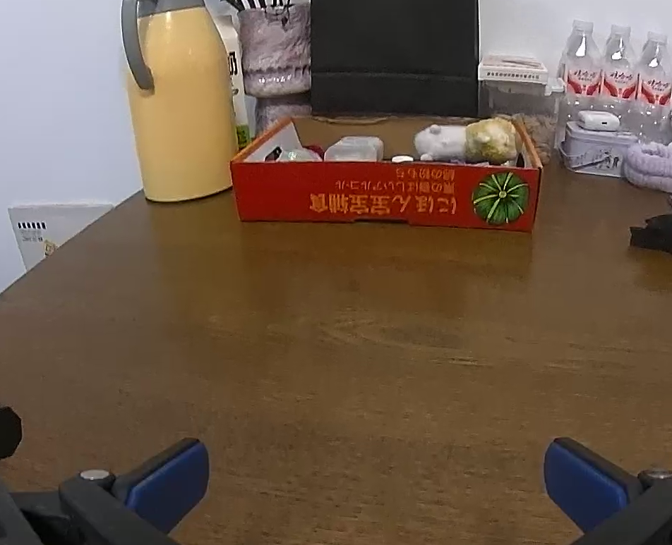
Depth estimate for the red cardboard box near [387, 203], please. 0.537 m.
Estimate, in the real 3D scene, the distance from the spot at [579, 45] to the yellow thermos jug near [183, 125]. 0.591 m.
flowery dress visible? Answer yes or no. No.
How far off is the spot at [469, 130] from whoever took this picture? 0.621 m.
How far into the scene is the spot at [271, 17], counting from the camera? 0.731 m.
